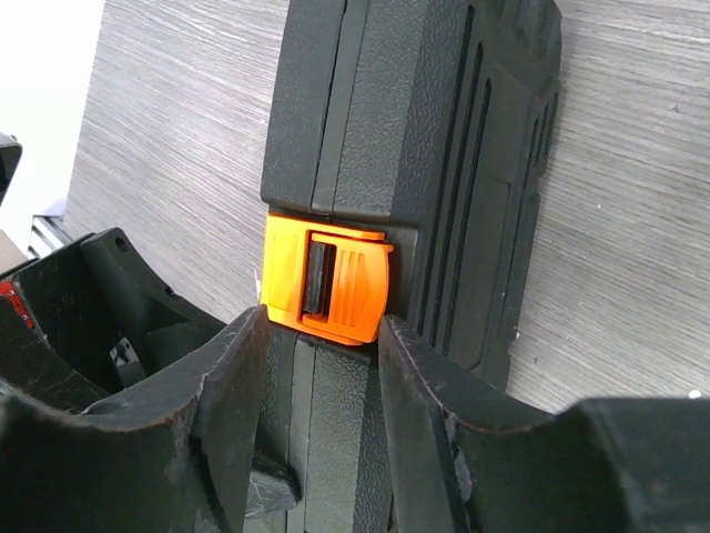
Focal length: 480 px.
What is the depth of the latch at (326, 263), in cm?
15.4
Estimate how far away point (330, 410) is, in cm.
15.9
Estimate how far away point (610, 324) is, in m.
0.234
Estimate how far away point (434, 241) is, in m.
0.153
